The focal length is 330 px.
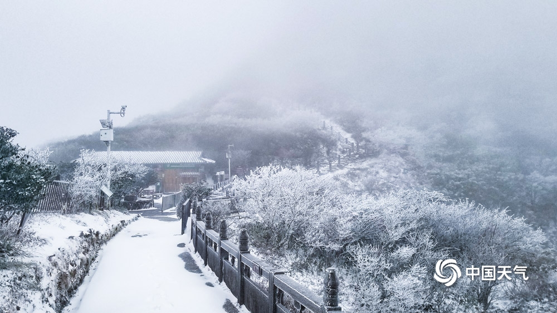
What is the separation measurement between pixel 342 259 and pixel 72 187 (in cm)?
1076

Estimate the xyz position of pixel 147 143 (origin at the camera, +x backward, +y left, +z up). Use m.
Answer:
(-60.19, 24.22, 2.31)

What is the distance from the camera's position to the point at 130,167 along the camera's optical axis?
27453mm

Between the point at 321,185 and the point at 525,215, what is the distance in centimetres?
3779

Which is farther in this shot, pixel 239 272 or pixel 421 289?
pixel 421 289

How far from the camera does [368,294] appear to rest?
975 cm

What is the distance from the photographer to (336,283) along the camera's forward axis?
301cm

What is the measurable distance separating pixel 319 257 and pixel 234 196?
636 cm

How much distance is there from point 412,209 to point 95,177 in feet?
47.0

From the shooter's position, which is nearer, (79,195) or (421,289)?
(421,289)

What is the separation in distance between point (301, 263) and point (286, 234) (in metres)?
1.20

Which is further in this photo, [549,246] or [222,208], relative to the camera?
[549,246]

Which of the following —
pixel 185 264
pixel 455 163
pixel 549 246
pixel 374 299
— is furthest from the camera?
pixel 455 163

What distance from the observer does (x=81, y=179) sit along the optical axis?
43.8ft

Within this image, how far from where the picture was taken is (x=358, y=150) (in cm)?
7725

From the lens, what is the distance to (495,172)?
59.6 metres

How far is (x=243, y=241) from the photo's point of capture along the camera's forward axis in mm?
5195

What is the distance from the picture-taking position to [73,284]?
5.64 metres

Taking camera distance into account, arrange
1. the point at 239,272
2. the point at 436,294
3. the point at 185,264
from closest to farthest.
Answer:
the point at 239,272
the point at 185,264
the point at 436,294

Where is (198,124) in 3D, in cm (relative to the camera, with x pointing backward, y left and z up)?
(-7362, 1805, 723)

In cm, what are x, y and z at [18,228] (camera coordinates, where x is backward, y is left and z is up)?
(-543, 432, -119)

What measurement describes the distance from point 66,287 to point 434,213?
47.3ft

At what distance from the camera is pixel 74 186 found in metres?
12.5
